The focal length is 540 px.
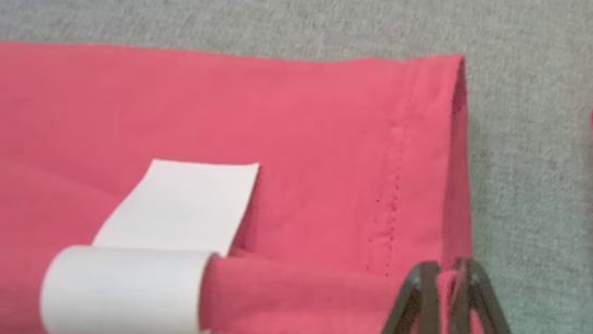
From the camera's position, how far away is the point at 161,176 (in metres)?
0.145

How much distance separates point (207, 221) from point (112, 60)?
7.1cm

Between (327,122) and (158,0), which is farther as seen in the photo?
(158,0)

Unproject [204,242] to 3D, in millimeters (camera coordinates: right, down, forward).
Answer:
(-19, 17, 125)

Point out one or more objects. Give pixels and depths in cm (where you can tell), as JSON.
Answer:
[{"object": "white label", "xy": [152, 257], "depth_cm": 10.4}, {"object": "red hem", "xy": [447, 270]}]

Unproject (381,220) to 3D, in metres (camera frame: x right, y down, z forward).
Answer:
(0.019, 0.012, 0.124)

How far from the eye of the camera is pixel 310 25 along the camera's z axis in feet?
0.649

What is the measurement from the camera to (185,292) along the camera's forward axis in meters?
0.097

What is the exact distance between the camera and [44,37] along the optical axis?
0.206 m

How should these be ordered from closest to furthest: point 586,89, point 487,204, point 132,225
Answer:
1. point 132,225
2. point 487,204
3. point 586,89

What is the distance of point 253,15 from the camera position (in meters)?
0.203

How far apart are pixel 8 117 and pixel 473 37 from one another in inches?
5.58

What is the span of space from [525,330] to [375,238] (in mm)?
52

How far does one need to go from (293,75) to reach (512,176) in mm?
71

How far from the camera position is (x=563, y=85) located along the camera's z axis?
0.570ft

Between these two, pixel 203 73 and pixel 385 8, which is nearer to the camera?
pixel 203 73

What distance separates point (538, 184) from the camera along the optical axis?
15.4 cm

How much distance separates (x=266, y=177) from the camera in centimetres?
14.1
